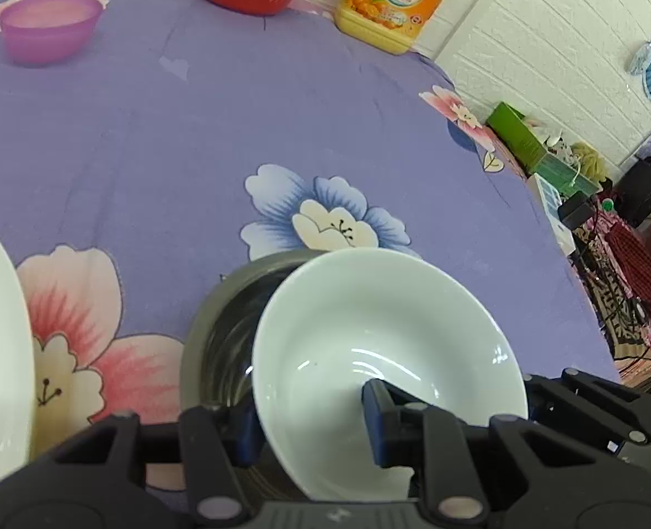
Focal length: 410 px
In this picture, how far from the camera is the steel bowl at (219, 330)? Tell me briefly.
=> 15.5 cm from the camera.
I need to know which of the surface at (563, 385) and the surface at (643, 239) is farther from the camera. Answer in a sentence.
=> I think the surface at (643, 239).
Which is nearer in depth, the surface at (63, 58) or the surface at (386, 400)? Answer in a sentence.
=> Pretty sure it's the surface at (386, 400).
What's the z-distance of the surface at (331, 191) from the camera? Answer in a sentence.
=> The surface at (331, 191) sits about 31.0 cm away.
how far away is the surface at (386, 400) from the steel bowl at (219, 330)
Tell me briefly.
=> Straight line: 7.2 cm.
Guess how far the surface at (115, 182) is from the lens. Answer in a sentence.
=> It's roughly 22.6 cm from the lens.
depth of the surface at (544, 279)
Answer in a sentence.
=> The surface at (544, 279) sits about 37.9 cm away.
